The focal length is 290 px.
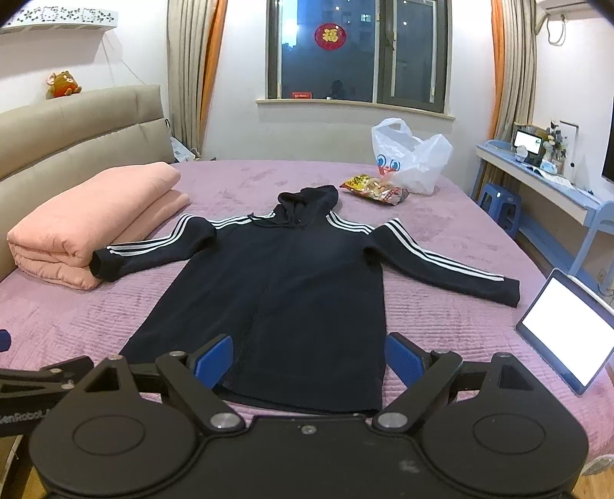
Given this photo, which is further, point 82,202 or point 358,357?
point 82,202

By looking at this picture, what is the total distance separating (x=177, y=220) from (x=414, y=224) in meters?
0.844

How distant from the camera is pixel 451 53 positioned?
158.9cm

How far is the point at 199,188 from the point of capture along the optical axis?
1.227 meters

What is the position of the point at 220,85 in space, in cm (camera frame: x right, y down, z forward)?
(-74.7, -150.4, 191.2)

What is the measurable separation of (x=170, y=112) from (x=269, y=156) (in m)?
0.952

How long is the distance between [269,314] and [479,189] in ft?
7.363

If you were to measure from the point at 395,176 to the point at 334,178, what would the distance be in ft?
0.996

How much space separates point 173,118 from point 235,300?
212.3cm

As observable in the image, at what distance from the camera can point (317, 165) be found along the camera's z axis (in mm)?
1552

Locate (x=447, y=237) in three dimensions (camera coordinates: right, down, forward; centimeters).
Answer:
(46.0, -10.5, 87.8)

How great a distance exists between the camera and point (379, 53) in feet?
5.759

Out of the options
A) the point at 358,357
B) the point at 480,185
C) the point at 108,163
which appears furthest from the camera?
the point at 480,185

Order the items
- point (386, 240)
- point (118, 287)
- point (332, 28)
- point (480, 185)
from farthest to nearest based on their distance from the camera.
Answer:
point (480, 185) → point (332, 28) → point (386, 240) → point (118, 287)

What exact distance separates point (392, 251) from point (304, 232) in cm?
27.2

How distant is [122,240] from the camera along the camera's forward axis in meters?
0.720

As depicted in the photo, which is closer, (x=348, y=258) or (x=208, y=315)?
(x=208, y=315)

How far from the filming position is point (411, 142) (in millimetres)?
1311

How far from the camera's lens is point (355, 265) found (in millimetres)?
691

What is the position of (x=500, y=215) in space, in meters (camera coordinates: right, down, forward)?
(1.484, -0.415, 1.847)

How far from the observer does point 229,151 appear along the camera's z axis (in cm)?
219.8

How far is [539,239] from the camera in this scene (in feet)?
5.427

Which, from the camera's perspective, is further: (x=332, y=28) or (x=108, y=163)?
(x=332, y=28)
